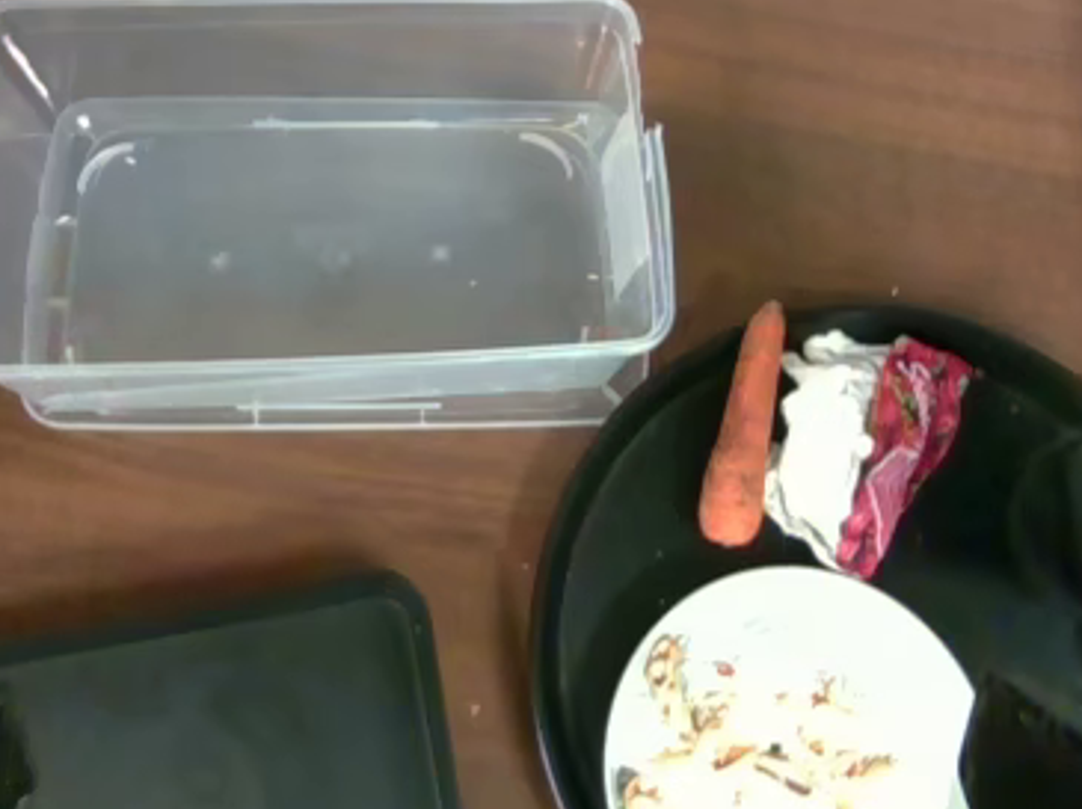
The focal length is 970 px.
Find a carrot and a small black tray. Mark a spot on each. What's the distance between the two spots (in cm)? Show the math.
Carrot: at (742, 416), depth ≈ 48.5 cm
Small black tray: at (211, 771), depth ≈ 44.8 cm
Offset across the image ≈ 30.5 cm
Depth offset = 48.5 - 44.8 = 3.7 cm
Straight-line distance = √(offset across the image² + depth offset²) = √(30.5² + 3.7²) = 30.7 cm
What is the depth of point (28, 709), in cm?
45.1
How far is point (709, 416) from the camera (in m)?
0.512
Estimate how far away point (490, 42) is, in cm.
50.6
